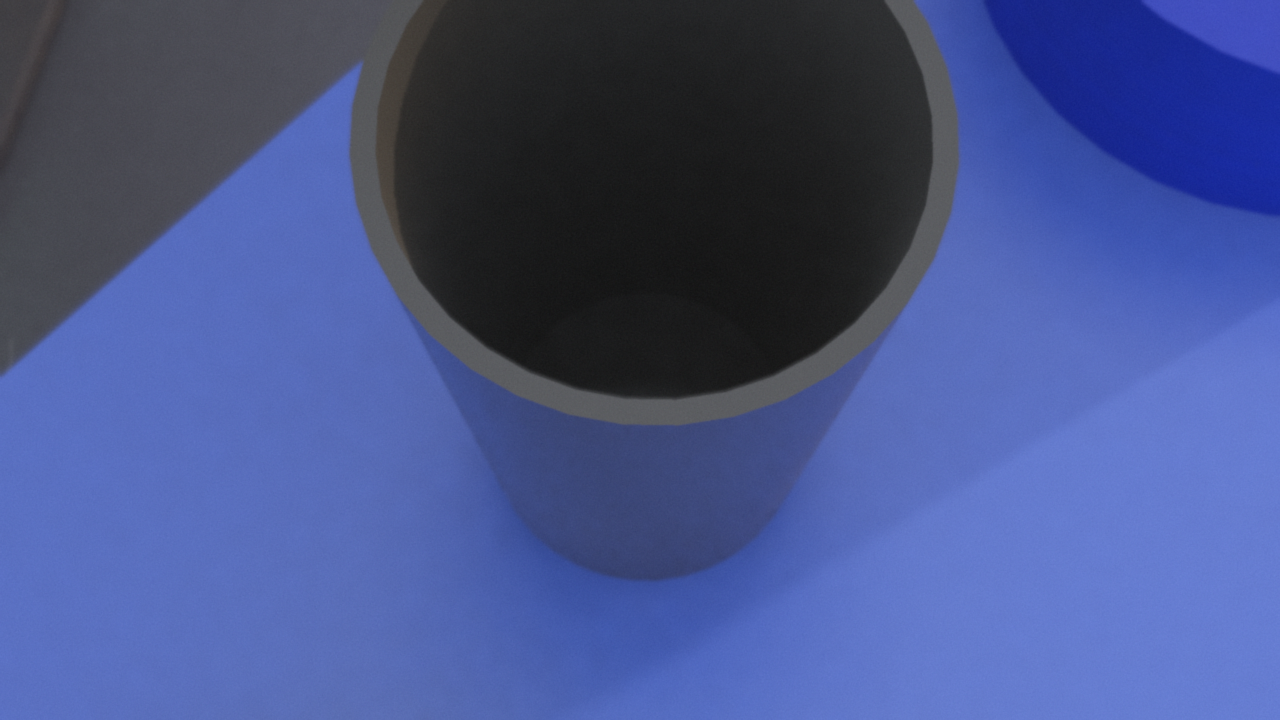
[request] Looking from the camera, how much further away is the cup at (652, 242) than point (455, 381), in cm? Return JSON.
[reply] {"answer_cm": 8.3}
[request] the depth at point (229, 614), in cm? Return JSON.
[reply] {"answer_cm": 38.1}
[request] How far away does point (106, 537) sit from the point where this was shot, in cm? Return JSON.
[reply] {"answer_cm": 38.5}
